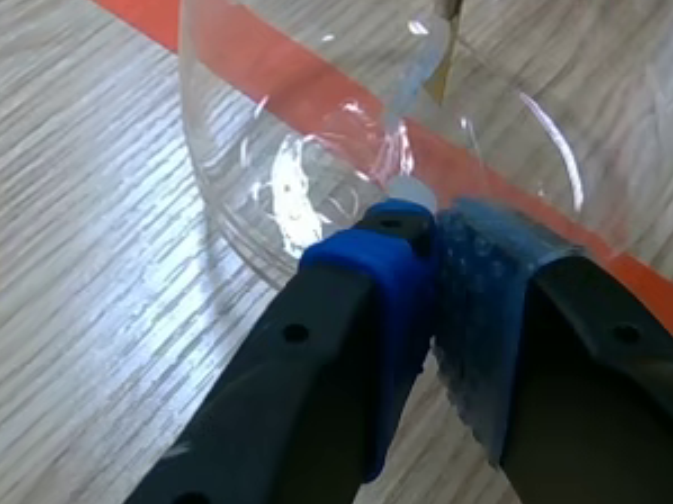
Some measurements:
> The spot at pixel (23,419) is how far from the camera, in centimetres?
Estimated at 16.1 cm.
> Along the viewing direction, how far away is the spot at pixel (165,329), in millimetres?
Around 171 mm.
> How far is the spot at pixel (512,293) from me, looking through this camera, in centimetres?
Roughly 10.1 cm.
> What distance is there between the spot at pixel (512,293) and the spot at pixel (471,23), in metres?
Looks like 0.136 m.
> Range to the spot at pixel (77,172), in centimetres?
Roughly 19.0 cm from the viewpoint.
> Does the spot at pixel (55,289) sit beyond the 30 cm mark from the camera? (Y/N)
N
